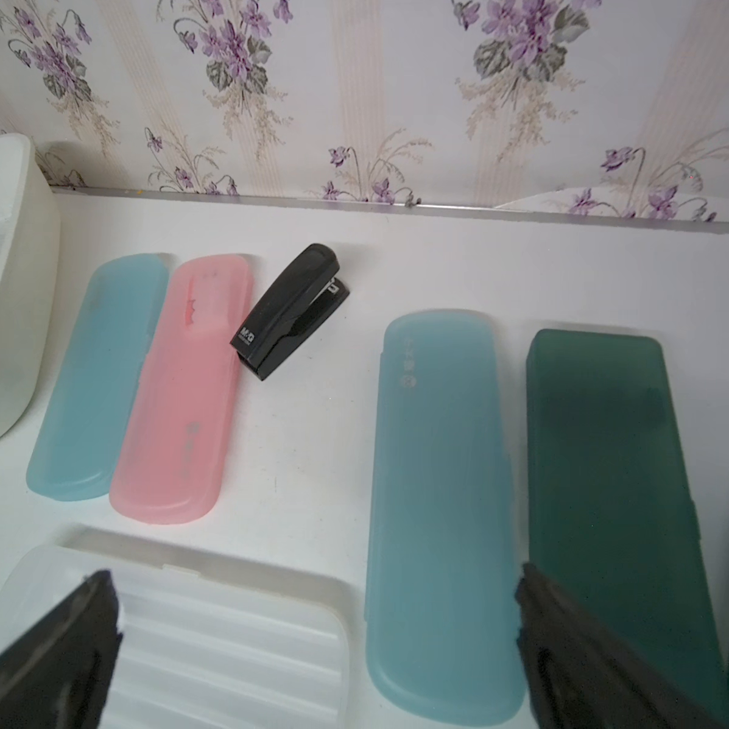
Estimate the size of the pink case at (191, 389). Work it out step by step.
True size ≈ 21.8 cm
Edge pixels: (155, 523), (228, 255)
Size in the image = √((228 − 155)² + (523 − 255)²) = 278 px
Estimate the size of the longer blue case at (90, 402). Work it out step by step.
True size ≈ 21.8 cm
Edge pixels: (61, 500), (136, 255)
Size in the image = √((136 − 61)² + (500 − 255)²) = 256 px
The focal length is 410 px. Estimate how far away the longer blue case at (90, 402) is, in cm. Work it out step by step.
Distance = focal length × true size ÷ size in the image = 410 × 21.8 ÷ 256 = 34.9 cm
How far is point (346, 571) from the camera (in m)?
0.239
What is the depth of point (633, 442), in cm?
22.1
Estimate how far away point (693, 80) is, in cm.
27.4
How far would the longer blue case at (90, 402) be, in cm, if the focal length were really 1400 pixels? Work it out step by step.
Distance = focal length × true size ÷ size in the image = 1400 × 21.8 ÷ 256 = 119.2 cm
